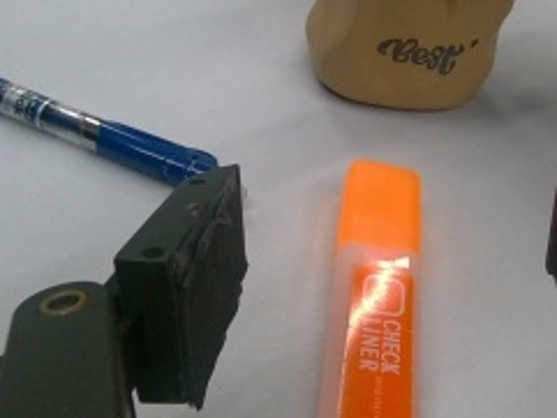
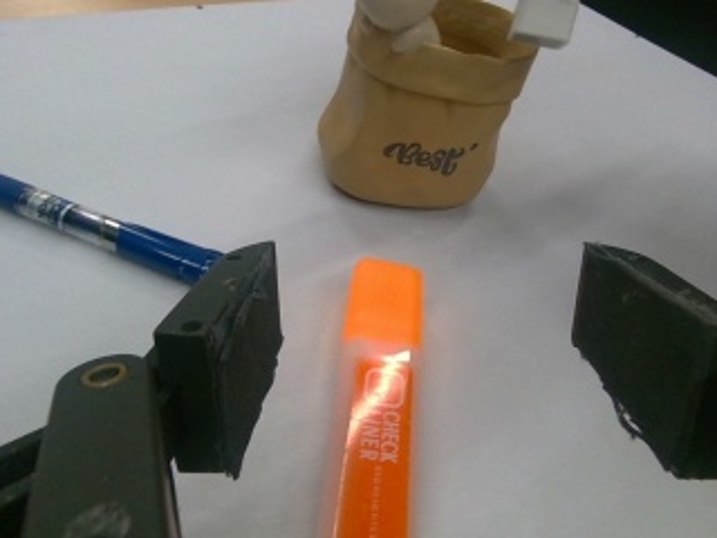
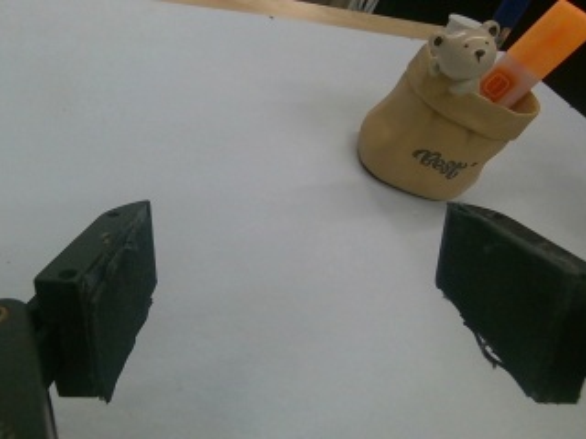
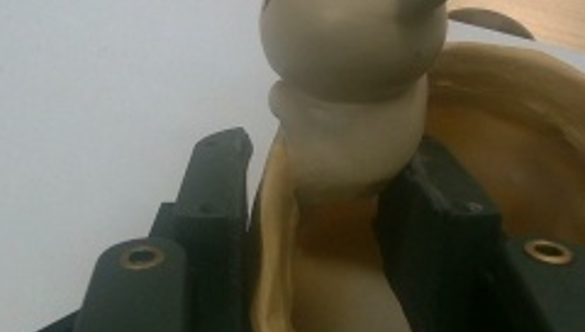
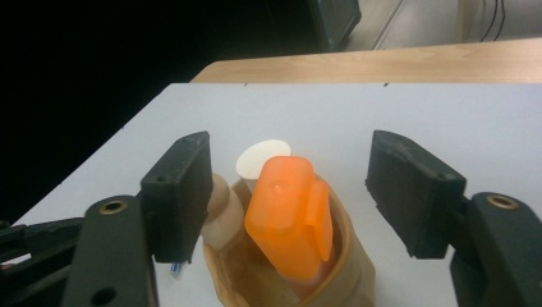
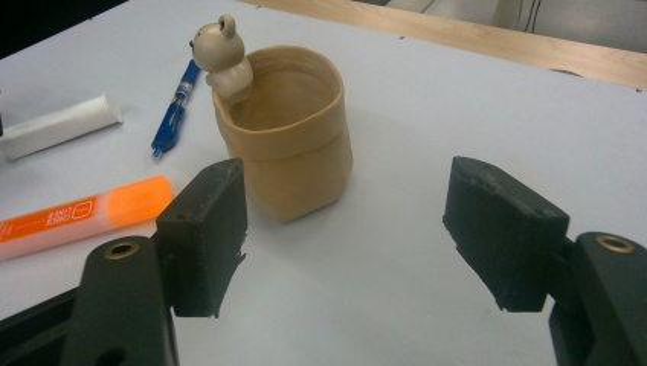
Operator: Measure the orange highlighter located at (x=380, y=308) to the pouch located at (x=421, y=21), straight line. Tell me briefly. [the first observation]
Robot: About 10.9 centimetres apart.
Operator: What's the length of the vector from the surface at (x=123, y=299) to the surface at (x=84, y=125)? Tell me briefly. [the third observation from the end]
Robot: Somewhere around 13.7 centimetres.
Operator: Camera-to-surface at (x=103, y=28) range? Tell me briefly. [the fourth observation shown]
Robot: It's 21.4 centimetres away.
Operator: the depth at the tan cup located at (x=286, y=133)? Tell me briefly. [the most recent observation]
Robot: 14.9 centimetres from the camera.
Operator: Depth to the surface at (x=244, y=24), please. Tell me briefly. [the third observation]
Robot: About 35.7 centimetres from the camera.
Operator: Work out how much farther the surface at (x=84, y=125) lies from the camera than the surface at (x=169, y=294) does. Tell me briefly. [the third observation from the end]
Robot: By about 12.2 centimetres.
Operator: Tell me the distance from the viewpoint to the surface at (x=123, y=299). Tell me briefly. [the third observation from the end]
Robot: Looks like 6.2 centimetres.
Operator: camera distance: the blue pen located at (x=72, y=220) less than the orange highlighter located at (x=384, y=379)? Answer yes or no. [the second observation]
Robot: No
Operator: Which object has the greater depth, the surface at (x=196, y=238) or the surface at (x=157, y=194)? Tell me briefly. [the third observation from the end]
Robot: The surface at (x=157, y=194) is deeper.
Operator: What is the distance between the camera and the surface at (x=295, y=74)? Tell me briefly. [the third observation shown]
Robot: The surface at (x=295, y=74) sits about 33.2 centimetres away.
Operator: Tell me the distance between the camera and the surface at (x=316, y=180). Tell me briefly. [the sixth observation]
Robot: It's about 18.2 centimetres away.
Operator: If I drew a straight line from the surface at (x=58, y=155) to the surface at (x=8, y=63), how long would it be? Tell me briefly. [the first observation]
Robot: Looks like 5.9 centimetres.
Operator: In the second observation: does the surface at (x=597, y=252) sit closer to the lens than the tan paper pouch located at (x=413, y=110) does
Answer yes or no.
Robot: Yes
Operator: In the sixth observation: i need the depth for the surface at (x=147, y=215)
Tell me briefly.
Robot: Approximately 20.7 centimetres.
